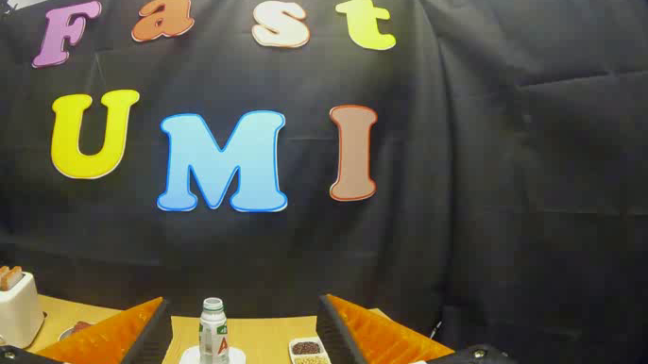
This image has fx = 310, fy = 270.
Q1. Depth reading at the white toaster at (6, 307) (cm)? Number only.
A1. 30.1

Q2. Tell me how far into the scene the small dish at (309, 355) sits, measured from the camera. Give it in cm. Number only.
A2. 57.9

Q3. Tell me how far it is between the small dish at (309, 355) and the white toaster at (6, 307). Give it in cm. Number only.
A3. 65.4

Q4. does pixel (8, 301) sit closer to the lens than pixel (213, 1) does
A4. yes

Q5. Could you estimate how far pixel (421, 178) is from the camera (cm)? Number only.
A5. 86.4

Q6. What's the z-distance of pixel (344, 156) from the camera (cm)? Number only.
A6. 85.6

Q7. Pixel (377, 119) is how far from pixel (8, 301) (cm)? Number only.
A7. 105.5

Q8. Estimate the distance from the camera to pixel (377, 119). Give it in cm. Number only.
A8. 87.8

